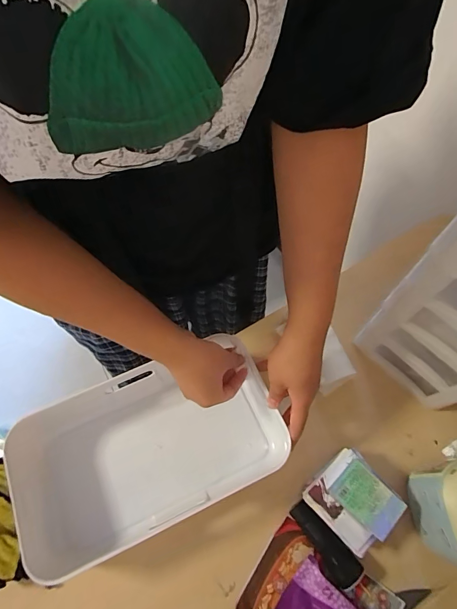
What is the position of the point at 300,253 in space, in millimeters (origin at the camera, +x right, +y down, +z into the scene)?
(68, -49, 344)

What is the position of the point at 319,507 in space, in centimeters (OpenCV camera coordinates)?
(10.5, 23.4, 42.0)

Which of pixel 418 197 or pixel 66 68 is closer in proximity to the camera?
pixel 66 68

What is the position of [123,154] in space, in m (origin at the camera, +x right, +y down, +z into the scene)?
(-0.066, -0.095, 0.230)

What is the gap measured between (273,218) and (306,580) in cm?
41.8

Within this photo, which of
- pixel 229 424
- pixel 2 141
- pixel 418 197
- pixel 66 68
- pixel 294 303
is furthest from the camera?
pixel 418 197

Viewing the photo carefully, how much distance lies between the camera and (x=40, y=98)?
174 mm

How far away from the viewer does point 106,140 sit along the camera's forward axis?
0.691ft

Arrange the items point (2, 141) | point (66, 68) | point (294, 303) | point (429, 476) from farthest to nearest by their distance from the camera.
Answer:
point (429, 476) > point (294, 303) > point (2, 141) > point (66, 68)

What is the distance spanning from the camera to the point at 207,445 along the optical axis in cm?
49.1

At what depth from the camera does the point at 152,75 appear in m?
0.19

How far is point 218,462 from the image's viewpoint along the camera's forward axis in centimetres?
48.2

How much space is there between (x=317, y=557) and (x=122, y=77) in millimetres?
503

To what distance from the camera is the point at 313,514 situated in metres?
0.43

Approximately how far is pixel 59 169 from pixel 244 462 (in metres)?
0.41

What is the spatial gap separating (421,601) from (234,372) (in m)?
0.34

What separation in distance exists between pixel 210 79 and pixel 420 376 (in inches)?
17.99

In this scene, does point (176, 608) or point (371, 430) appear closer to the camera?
point (176, 608)

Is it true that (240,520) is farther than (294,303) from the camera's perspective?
Yes

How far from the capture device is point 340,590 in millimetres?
410

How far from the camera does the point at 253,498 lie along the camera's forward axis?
0.47m

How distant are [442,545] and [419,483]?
0.201ft

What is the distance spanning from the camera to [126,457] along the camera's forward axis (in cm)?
47.5
